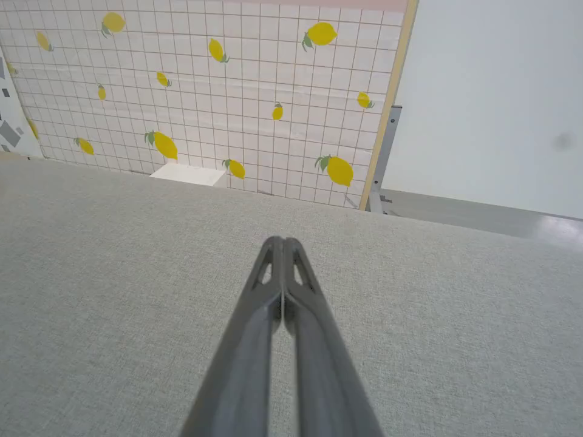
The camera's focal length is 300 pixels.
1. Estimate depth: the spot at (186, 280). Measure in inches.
11.3 in
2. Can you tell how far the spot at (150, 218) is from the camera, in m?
0.370 m
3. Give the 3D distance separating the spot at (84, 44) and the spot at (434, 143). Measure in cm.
115.2 cm
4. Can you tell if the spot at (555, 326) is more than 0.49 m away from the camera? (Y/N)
N
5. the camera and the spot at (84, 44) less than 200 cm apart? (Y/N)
Y
